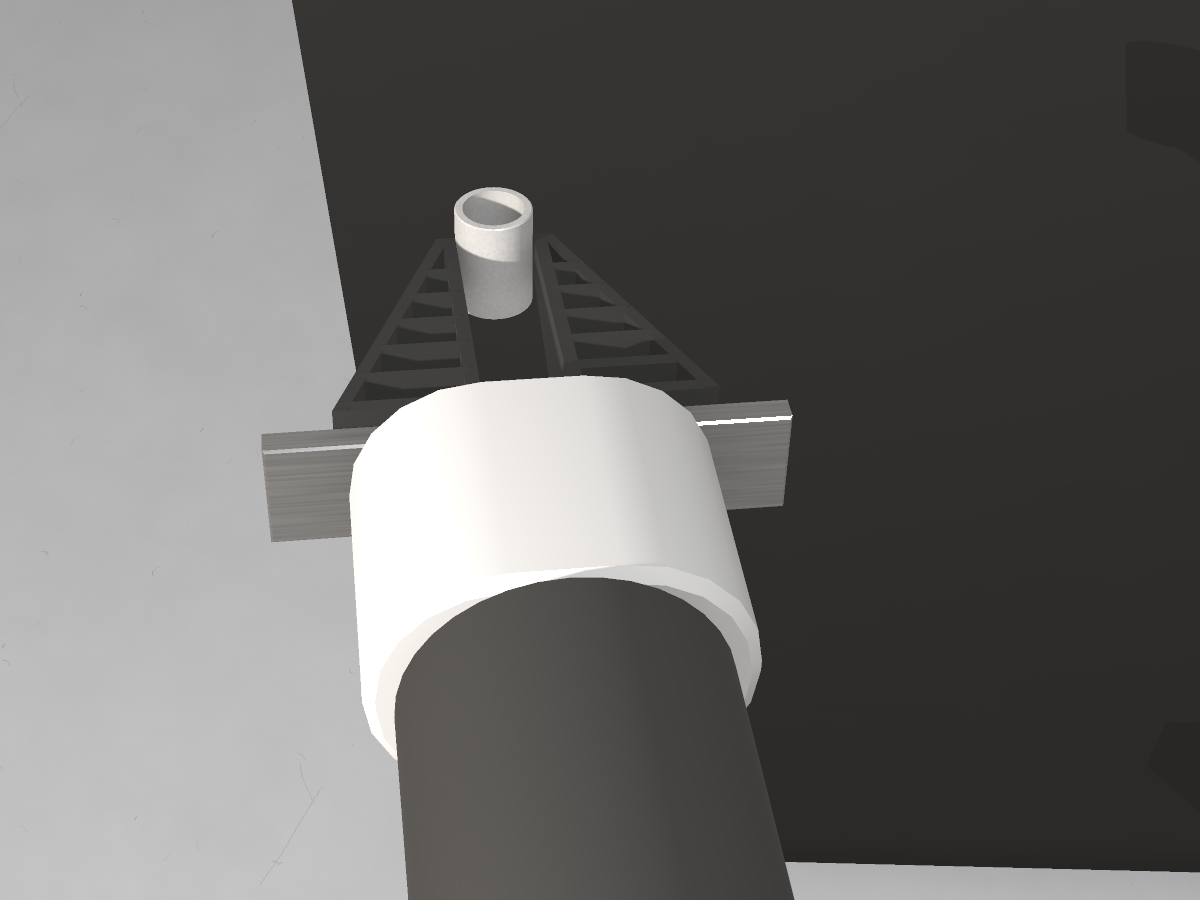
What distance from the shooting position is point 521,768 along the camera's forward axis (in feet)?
1.037

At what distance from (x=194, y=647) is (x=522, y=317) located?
58.3 cm

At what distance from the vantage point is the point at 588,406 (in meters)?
0.384

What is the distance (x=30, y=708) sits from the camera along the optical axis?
4.291ft

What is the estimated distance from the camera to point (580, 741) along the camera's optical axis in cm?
31.8

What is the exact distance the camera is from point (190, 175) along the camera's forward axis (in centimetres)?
156.0

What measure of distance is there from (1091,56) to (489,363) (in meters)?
0.274

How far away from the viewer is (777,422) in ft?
1.337

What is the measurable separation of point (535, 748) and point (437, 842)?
0.021 metres

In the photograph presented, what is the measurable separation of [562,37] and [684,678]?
0.405m

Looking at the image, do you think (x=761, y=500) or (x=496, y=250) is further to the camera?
(x=496, y=250)

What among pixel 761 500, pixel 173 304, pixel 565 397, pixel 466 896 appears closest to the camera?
pixel 466 896

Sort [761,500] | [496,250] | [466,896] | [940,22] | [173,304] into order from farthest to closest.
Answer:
[173,304] → [940,22] → [496,250] → [761,500] → [466,896]

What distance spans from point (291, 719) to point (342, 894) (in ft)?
0.400

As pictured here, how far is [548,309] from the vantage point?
17.35 inches

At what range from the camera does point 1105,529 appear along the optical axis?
93.7cm

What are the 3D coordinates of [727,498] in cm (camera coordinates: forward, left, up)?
(41.9, -2.5, -1.0)

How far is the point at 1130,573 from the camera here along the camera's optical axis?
3.172 feet

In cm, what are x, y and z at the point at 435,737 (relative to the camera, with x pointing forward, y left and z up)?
(33.3, 2.6, -4.6)

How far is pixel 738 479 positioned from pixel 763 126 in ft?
1.111

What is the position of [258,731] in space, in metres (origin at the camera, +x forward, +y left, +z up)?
(1.298, 0.211, -0.174)

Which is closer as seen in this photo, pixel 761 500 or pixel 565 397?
pixel 565 397
